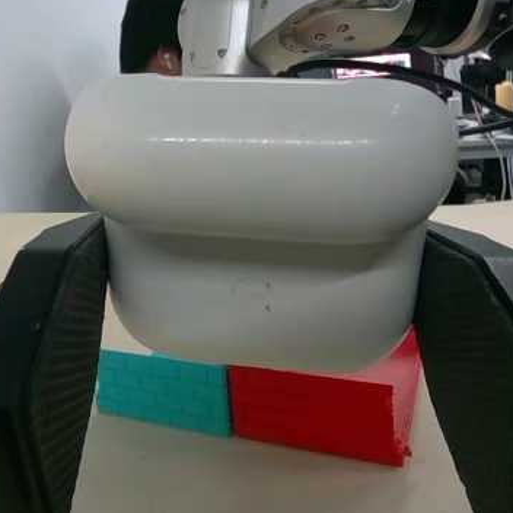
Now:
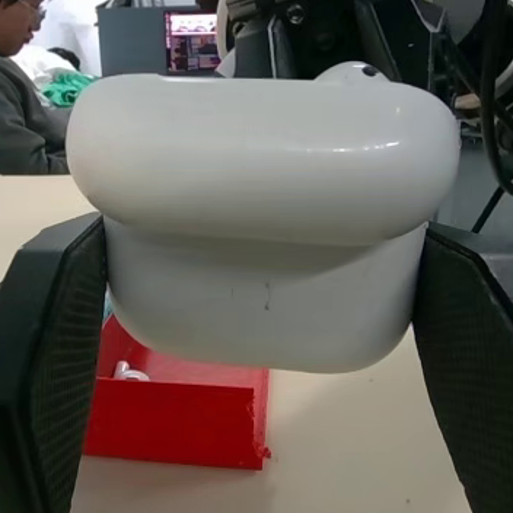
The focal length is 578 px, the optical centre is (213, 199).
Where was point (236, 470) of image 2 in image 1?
[380, 465]
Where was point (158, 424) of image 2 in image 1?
[303, 413]
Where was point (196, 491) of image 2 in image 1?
[337, 478]
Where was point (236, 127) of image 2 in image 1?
moved
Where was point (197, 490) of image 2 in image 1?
[338, 477]
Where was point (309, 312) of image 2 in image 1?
moved
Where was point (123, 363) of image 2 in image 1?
hidden
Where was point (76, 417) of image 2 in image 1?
on the gripper
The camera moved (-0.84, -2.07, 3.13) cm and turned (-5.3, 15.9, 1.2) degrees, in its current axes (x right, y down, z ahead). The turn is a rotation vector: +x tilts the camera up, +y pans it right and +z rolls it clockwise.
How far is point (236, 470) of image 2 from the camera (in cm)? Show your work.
In image 1: (380, 465)
Lens distortion: small
Without the rotation = (380, 465) rotated by (5.3, -15.9, -1.2) degrees = (217, 392)
Shift in y = 392 - 470 = -78 px
Pixels from centre = 392 - 199 = 193 px
Depth = (focal length * move down - pixels from centre * move ahead) / shift = (578 * (-2.07) - 193 * 3.13) / (-78) = (-1196.46 - 604.09) / (-78) = -1800.55 / (-78) = 23.1 cm
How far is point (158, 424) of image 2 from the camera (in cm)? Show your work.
In image 1: (303, 413)
Lens distortion: small
Without the rotation = (303, 413) rotated by (5.3, -15.9, -1.2) degrees = (145, 353)
Shift in y = 353 - 424 = -71 px
Pixels from centre = 353 - 199 = 154 px
Depth = (focal length * move down - pixels from centre * move ahead) / shift = (578 * (-2.07) - 154 * 3.13) / (-71) = (-1196.46 - 482.02) / (-71) = -1678.48 / (-71) = 23.6 cm
